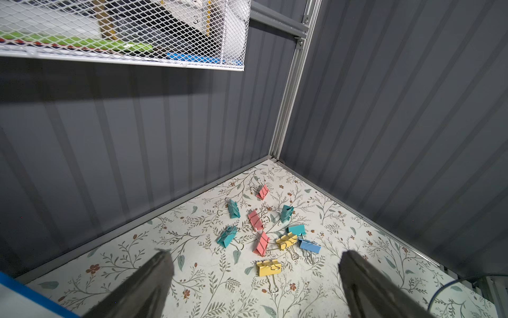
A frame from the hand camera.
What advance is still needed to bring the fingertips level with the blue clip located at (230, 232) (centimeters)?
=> 24.3 cm
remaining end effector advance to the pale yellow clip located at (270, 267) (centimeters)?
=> 18.1 cm
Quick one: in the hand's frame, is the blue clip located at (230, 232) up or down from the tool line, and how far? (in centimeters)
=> down by 25.2 cm
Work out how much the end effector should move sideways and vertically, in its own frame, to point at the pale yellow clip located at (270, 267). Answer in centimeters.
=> right by 3.7 cm / down by 28.2 cm
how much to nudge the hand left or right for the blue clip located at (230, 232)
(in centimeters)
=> left by 5.6 cm
